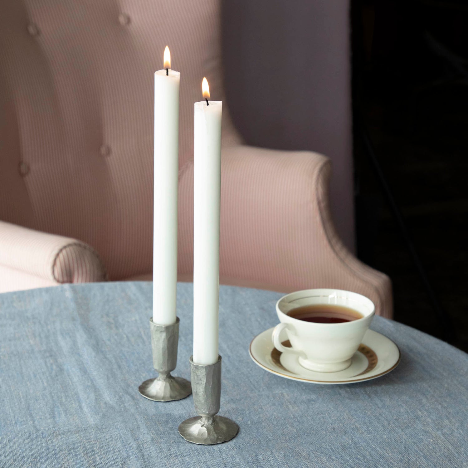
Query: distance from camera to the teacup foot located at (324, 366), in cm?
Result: about 102.8 centimeters
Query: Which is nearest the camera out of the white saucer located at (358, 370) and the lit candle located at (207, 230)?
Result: the lit candle
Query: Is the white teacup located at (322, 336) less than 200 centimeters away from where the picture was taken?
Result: yes
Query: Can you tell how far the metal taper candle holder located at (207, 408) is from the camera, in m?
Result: about 0.900 meters
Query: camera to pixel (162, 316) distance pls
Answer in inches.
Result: about 37.8 inches
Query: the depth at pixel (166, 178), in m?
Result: about 0.915 meters
